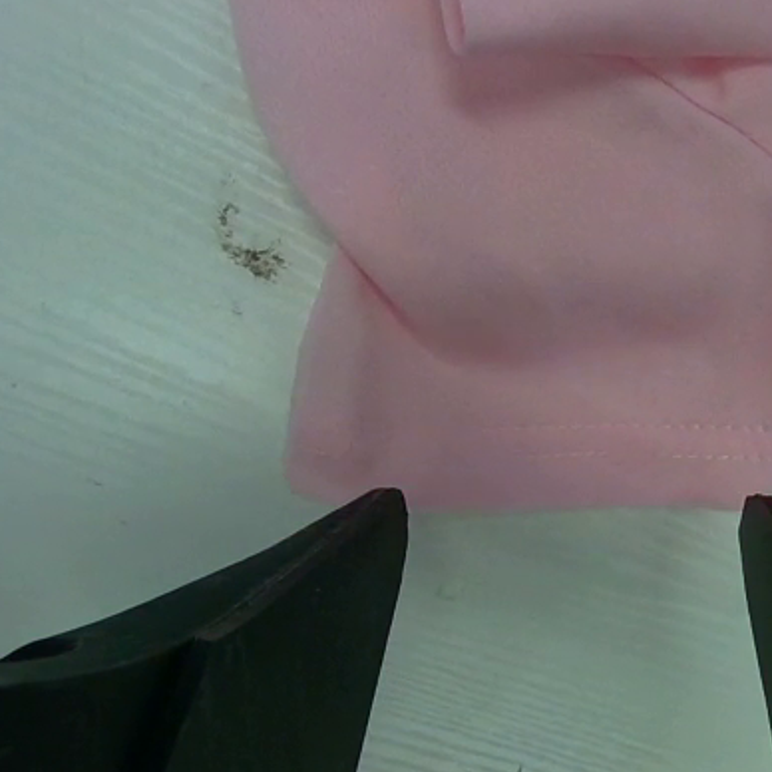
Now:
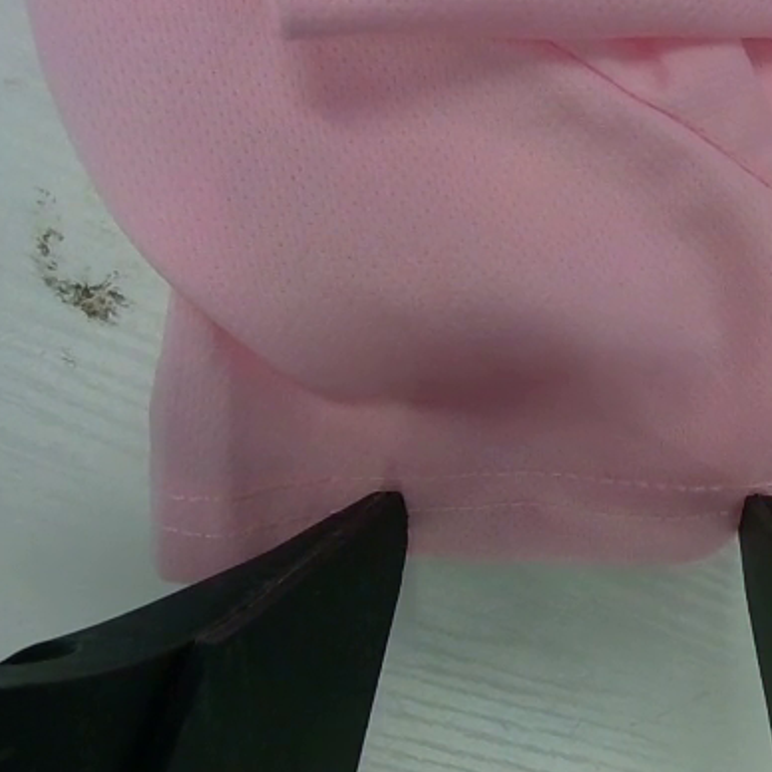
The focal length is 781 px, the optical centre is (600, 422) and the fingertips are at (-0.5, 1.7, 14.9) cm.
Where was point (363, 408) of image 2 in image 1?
[471, 354]
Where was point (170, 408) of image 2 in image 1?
[317, 352]
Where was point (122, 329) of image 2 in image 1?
[280, 287]
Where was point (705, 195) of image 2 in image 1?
[749, 188]
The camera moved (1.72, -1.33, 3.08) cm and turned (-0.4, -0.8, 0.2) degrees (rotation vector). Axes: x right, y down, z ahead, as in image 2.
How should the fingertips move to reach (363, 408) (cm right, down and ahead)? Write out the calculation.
In image 1: (471, 354)
Lens distortion: small
With the camera's turn undone = (471, 354) rotated by (0.4, 0.8, -0.2) degrees = (482, 349)
Disparity in x = 482 - 363 = 119 px
Pixels from centre = 482 - 600 = -118 px
Depth = (focal length * move right - pixels from centre * move ahead) / disparity = (781 * 1.72 - (-118) * 3.08) / 119 = (1343.32 - (-363.44)) / 119 = 1706.76 / 119 = 14.3 cm
Right of the camera = (x - centre x) * depth / focal length = (363 - 600) * 14.3 / 781 = -4.3 cm
Down from the camera = (y - centre y) * depth / focal length = (408 - 422) * 14.3 / 781 = -0.3 cm
From the fingertips = (right, down, depth) - fingertips = (-4.3, -0.3, 14.3) - (-0.5, 1.7, 14.9) = (-3.8, -2.0, -0.6) cm
Would the fingertips close on that exact spot? maybe
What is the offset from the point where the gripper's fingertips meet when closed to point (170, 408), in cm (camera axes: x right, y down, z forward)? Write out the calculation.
In image 1: (317, 352)
Lens distortion: small
With the camera's turn undone = (317, 352) rotated by (0.4, 0.8, -0.2) degrees = (329, 348)
Disparity in x = 329 - 170 = 159 px
Pixels from centre = 329 - 600 = -271 px
Depth = (focal length * move right - pixels from centre * move ahead) / disparity = (781 * 1.72 - (-271) * 3.08) / 159 = (1343.32 - (-834.68)) / 159 = 2178 / 159 = 13.7 cm
Right of the camera = (x - centre x) * depth / focal length = (170 - 600) * 13.7 / 781 = -7.5 cm
Down from the camera = (y - centre y) * depth / focal length = (408 - 422) * 13.7 / 781 = -0.2 cm
From the fingertips = (right, down, depth) - fingertips = (-7.5, -0.2, 13.7) - (-0.5, 1.7, 14.9) = (-7.0, -1.9, -1.2) cm
Would the fingertips close on that exact spot? no
